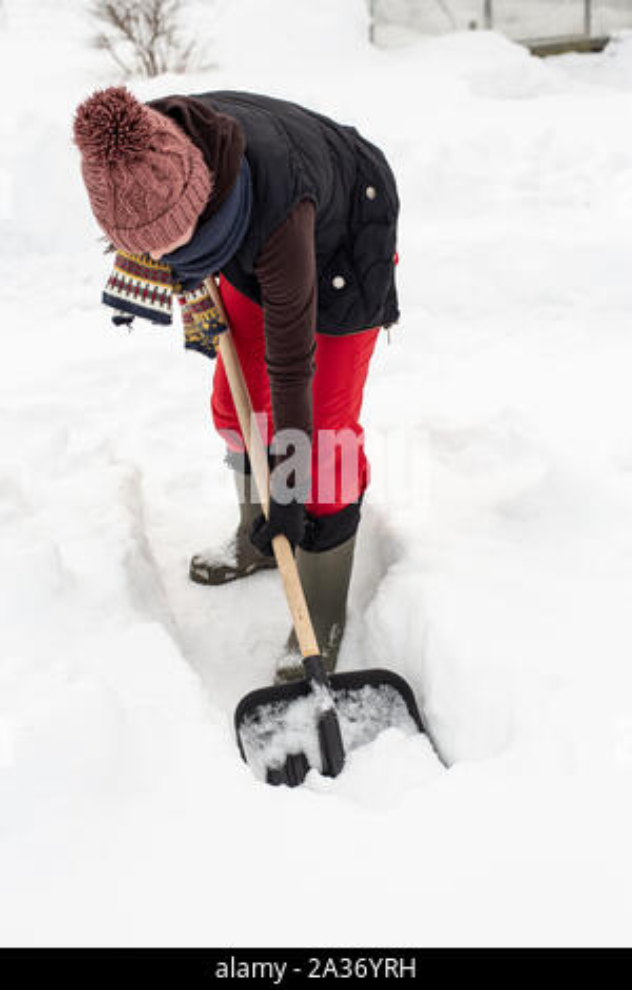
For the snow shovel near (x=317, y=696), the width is 0.36 metres.
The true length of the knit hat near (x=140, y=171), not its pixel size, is 0.27 metres.
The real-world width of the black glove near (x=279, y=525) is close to 0.11 metres.
